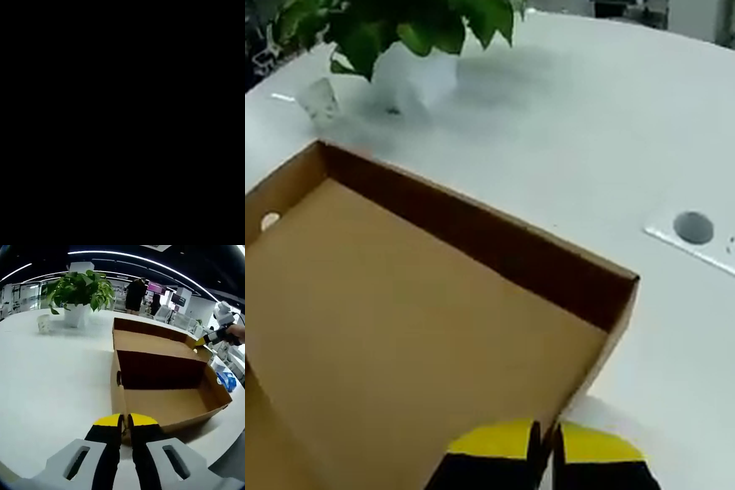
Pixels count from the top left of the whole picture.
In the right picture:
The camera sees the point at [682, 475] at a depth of 7 inches.
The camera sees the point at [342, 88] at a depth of 28 inches.
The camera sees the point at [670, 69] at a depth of 20 inches.
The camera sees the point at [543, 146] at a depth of 16 inches.
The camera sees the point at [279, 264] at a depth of 9 inches.
